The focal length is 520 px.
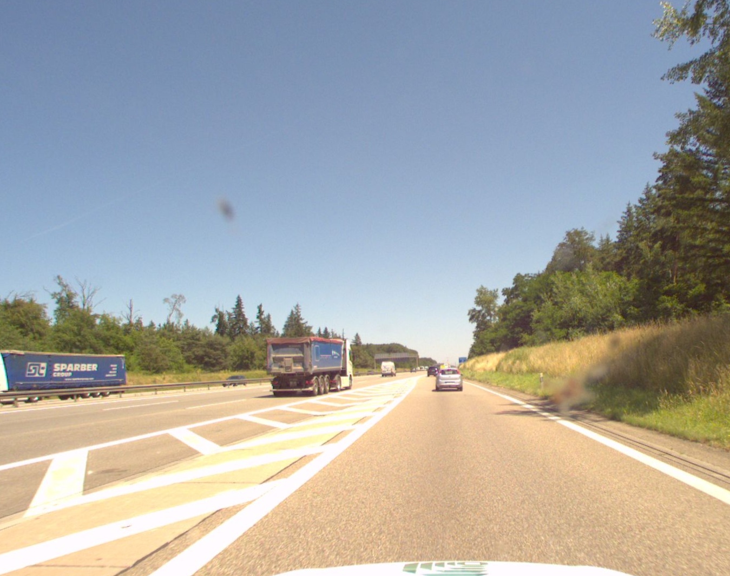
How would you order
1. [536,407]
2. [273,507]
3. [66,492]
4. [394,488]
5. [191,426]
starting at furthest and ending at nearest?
[536,407] → [191,426] → [66,492] → [394,488] → [273,507]

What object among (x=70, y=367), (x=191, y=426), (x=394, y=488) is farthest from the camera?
(x=70, y=367)

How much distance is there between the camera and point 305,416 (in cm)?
1756

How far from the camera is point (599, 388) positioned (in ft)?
59.9

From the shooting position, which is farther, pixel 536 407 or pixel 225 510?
pixel 536 407

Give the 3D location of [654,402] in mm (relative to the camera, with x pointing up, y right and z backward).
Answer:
(-3016, 7890, -13061)

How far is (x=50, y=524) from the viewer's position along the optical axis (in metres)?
5.61

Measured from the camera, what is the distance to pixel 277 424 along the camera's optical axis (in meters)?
15.1

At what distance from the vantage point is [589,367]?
72.7 feet

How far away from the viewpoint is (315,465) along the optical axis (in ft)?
27.3

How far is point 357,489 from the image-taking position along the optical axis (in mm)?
6448

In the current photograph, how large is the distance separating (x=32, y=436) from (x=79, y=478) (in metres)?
7.35

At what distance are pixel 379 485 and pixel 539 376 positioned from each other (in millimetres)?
26594

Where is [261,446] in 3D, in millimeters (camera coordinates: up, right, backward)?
(-3177, -2040, -10650)

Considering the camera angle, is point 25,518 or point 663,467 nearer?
point 25,518

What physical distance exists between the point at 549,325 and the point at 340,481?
1933 inches

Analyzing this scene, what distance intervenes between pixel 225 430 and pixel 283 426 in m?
1.51

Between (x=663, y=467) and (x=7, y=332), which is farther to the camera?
(x=7, y=332)

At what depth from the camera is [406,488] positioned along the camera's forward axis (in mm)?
6332

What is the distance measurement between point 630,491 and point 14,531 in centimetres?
650

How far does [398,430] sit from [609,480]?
6820 mm

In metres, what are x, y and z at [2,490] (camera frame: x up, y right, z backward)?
(-2.77, -4.87, -7.62)

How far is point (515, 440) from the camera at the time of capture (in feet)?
33.2
